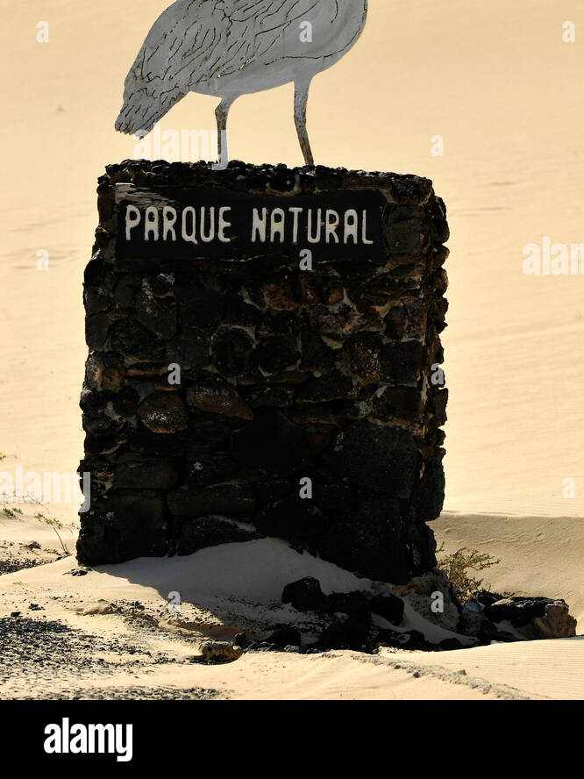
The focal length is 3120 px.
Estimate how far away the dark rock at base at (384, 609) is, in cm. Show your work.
Endpoints: (368, 605), (404, 605)
Actual size ≈ 17.4 cm
Size in pixels = 404 - 368 = 36 px
Distance = focal length × actual size / size in pixels = 3120 × 17.4 / 36 = 1508.0 cm
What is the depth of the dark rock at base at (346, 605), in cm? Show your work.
Endpoints: (327, 597), (370, 610)
Actual size ≈ 21.7 cm
Size in pixels = √((370 - 327)² + (610 - 597)²) = 45 px
Distance = focal length × actual size / size in pixels = 3120 × 21.7 / 45 = 1504.5 cm
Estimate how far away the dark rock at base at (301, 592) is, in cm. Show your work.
Endpoints: (280, 598), (326, 598)
Actual size ≈ 21.9 cm
Size in pixels = 326 - 280 = 46 px
Distance = focal length × actual size / size in pixels = 3120 × 21.9 / 46 = 1485.4 cm
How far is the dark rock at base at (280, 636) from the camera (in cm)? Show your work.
Endpoints: (264, 639), (301, 639)
Actual size ≈ 16.3 cm
Size in pixels = 301 - 264 = 37 px
Distance = focal length × actual size / size in pixels = 3120 × 16.3 / 37 = 1374.5 cm
